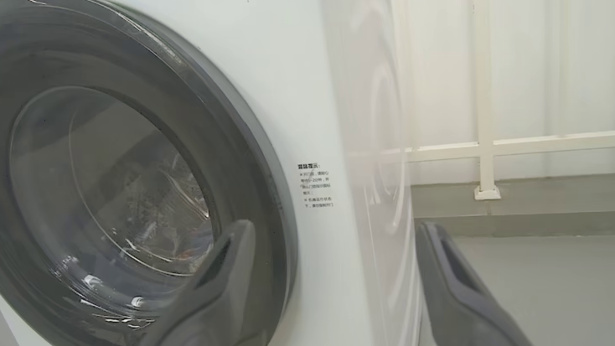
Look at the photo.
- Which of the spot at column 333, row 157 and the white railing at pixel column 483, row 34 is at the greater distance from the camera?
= white railing at pixel column 483, row 34
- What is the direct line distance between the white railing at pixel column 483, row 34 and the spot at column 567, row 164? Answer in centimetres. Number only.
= 46.5
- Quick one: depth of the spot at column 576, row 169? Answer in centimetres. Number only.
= 114.1
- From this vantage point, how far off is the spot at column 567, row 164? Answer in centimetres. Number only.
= 114.2
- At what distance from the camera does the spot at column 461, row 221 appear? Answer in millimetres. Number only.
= 1091
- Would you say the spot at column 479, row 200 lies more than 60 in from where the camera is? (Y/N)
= N
